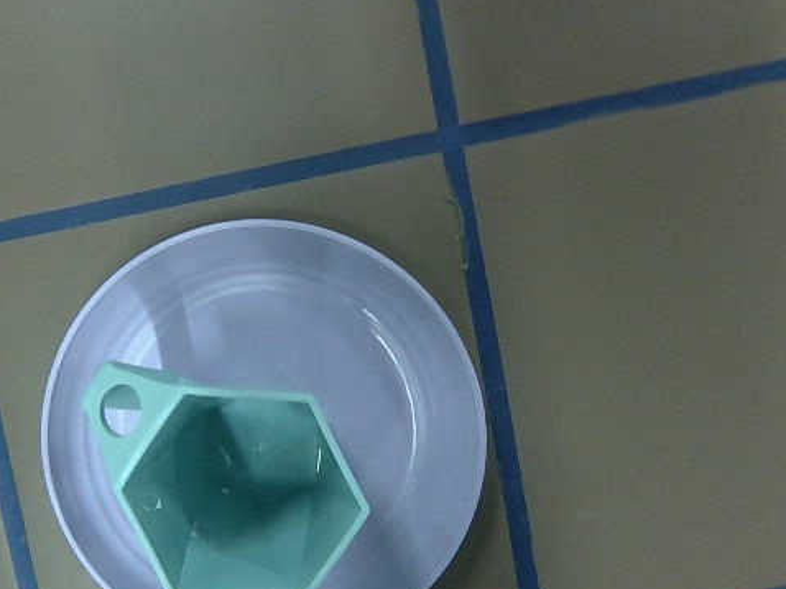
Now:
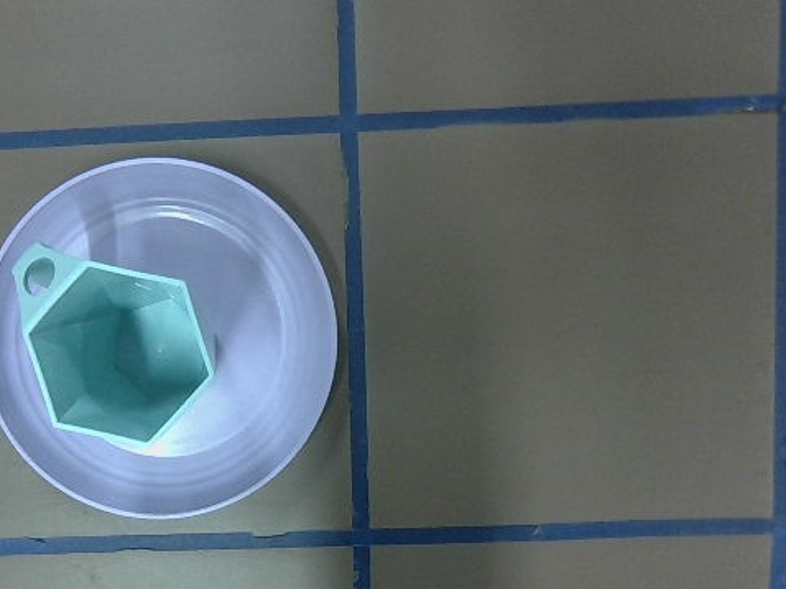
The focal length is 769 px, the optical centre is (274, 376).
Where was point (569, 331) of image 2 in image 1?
[764, 352]
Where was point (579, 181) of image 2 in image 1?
[754, 164]
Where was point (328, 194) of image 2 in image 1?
[438, 230]
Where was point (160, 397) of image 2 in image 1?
[270, 507]
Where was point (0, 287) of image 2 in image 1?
[60, 402]
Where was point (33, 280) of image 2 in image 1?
[110, 408]
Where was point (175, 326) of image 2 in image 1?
[275, 419]
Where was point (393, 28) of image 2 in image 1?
[493, 10]
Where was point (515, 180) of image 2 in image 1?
[672, 175]
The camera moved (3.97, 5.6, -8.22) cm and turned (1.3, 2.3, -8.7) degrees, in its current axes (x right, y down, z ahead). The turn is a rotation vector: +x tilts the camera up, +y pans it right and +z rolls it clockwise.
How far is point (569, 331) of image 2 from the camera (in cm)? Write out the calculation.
Same point in image 1: (764, 352)
Lens distortion: small
Without the rotation = (764, 352) rotated by (-1.3, -2.3, 8.7) degrees = (719, 440)
Parallax in x = 719 - 569 = 150 px
Pixels from centre = 719 - 274 = 445 px
Depth = (focal length * move right - pixels from centre * move ahead) / parallax = (769 * 3.97 - 445 * (-8.22)) / 150 = (3052.93 - (-3657.9)) / 150 = 6710.83 / 150 = 44.7 cm
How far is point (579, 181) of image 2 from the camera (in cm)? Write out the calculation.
Same point in image 1: (754, 164)
Lens distortion: small
Without the rotation = (754, 164) rotated by (-1.3, -2.3, 8.7) degrees = (734, 258)
Parallax in x = 734 - 579 = 155 px
Pixels from centre = 734 - 274 = 460 px
Depth = (focal length * move right - pixels from centre * move ahead) / parallax = (769 * 3.97 - 460 * (-8.22)) / 155 = (3052.93 - (-3781.2)) / 155 = 6834.13 / 155 = 44.1 cm
